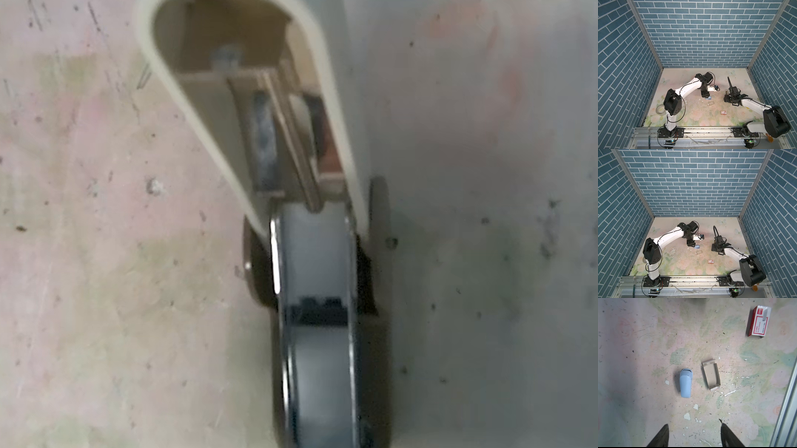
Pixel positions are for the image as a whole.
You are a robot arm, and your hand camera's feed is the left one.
When you look at this picture and think about how far things are from the camera, which would you say is nearer, the stapler seen at column 317, row 341 or point column 112, row 286?
the stapler seen at column 317, row 341
What's the as-the-crow-flies distance from point column 557, row 425 to point column 112, row 286 in millimeters? A rough figure will do.
About 112 millimetres apart.
Could you estimate how far point column 234, row 405 is from the camera in millimeters? A rough figure will do.
I'd say 129 millimetres.
